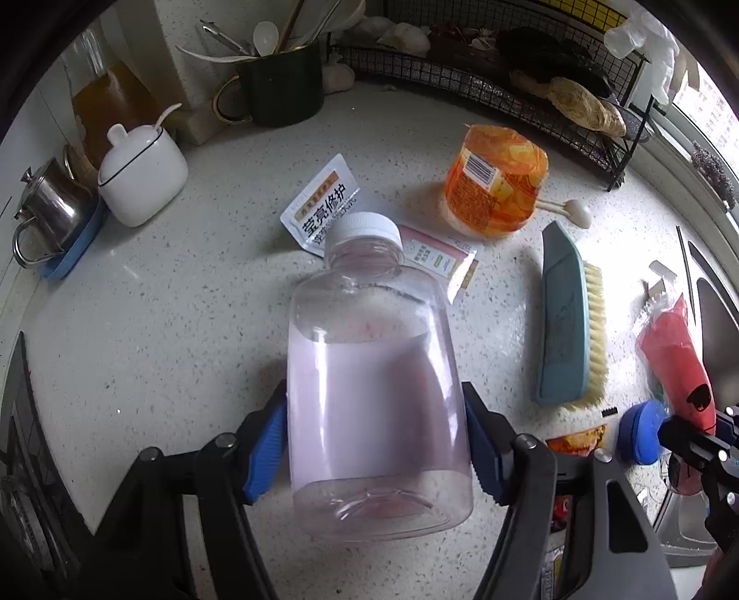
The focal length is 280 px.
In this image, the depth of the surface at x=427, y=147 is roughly 0.222 m.
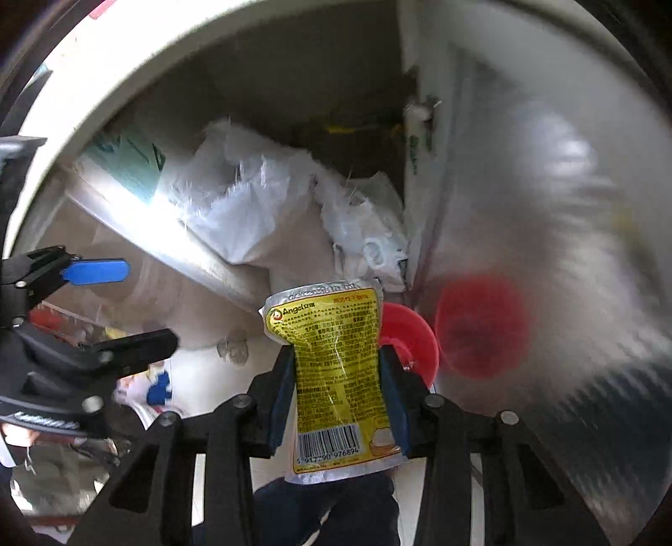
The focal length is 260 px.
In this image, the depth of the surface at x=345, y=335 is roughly 0.120 m.
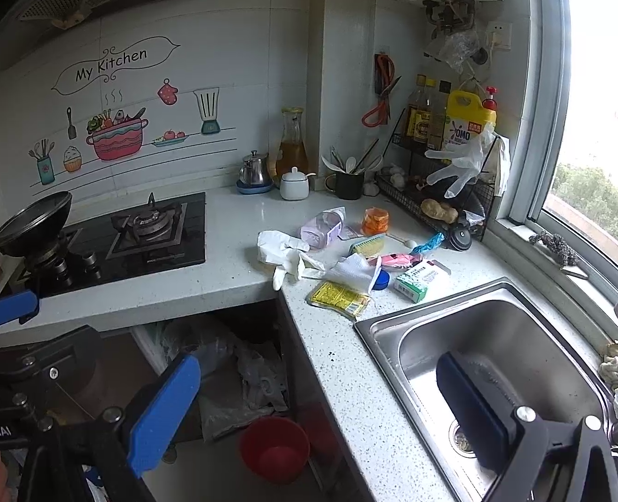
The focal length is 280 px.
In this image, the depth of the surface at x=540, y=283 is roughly 0.508 m.
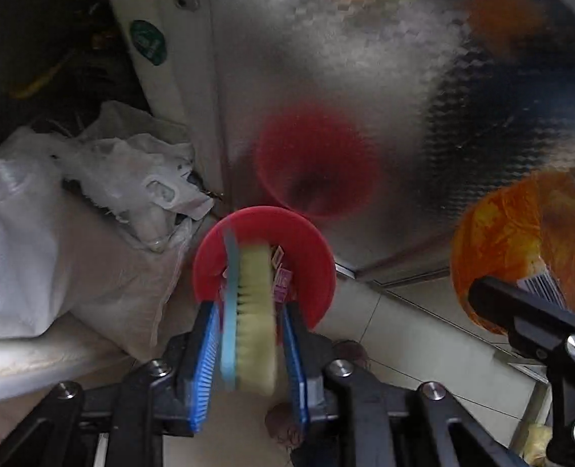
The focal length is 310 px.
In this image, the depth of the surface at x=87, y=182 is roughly 0.305 m.
